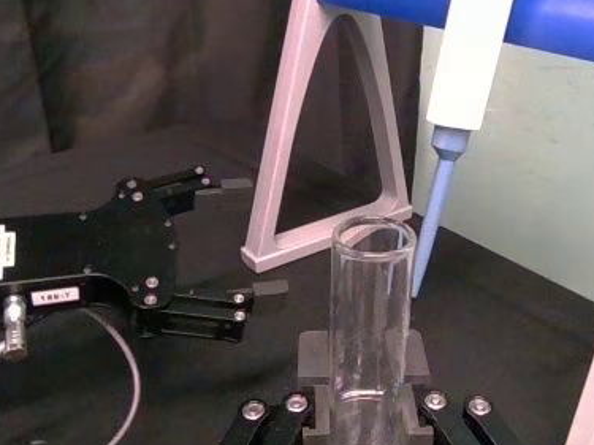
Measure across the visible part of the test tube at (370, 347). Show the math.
True size ≈ 1.6 cm
Edge pixels: (329, 345), (404, 349)
Apparent size = √((404 − 329)² + (349 − 345)²) = 75 px
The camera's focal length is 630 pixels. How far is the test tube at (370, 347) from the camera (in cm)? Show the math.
Depth = focal length × true size / apparent size = 630 × 1.6 / 75 = 13.4 cm
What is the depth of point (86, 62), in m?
0.721
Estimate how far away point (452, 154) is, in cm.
32.7
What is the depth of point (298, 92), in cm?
47.6
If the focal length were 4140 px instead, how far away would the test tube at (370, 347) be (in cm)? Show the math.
Depth = focal length × true size / apparent size = 4140 × 1.6 / 75 = 88.3 cm
